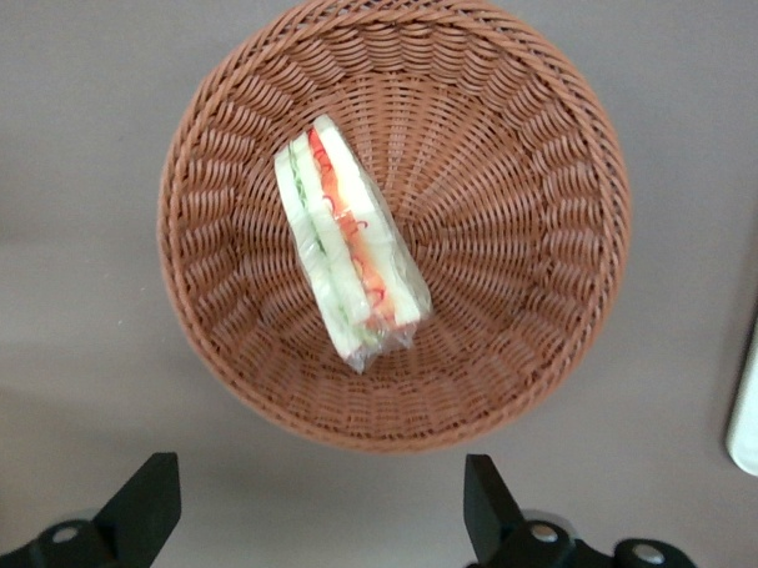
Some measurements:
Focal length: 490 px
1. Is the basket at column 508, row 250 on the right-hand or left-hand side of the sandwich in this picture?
Right
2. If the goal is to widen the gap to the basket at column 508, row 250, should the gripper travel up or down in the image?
Down
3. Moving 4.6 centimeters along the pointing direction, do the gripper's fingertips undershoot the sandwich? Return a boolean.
True
